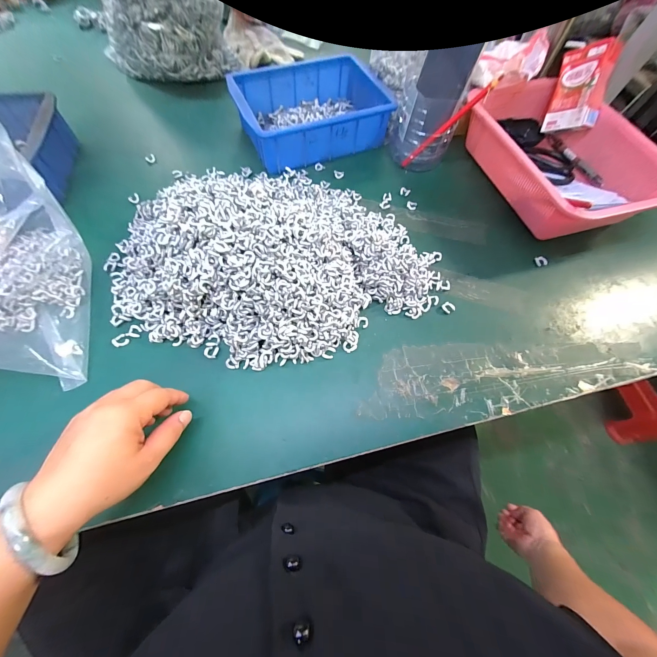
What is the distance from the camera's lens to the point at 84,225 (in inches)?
15.61

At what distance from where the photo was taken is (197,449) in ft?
0.92

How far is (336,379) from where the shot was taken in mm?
325

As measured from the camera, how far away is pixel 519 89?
0.47 meters

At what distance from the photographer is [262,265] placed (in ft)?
1.04

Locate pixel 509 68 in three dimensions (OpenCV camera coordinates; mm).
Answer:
(275, -396, 424)

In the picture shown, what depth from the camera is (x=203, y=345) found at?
334 millimetres

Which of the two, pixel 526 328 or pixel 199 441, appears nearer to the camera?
pixel 199 441

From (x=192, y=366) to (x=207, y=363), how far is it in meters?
0.02

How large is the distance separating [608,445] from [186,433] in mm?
1441

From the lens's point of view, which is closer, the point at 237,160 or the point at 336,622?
the point at 336,622

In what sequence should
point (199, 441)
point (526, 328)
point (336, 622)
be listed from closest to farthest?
point (336, 622) < point (199, 441) < point (526, 328)

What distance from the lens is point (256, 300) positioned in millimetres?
316

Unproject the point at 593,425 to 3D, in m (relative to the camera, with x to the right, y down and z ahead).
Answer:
(0.973, 0.355, 1.022)

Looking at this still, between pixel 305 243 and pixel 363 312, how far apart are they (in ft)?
0.38

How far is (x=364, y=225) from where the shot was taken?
1.320ft

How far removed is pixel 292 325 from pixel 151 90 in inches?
23.80

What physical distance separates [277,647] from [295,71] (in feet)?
2.33

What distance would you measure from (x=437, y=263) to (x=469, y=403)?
0.20 metres

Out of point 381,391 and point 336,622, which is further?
point 381,391

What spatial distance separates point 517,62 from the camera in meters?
0.41

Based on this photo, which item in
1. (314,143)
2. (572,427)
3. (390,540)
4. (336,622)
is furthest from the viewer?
(572,427)

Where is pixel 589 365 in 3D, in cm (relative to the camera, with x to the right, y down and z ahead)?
(32.9, 4.7, 35.1)
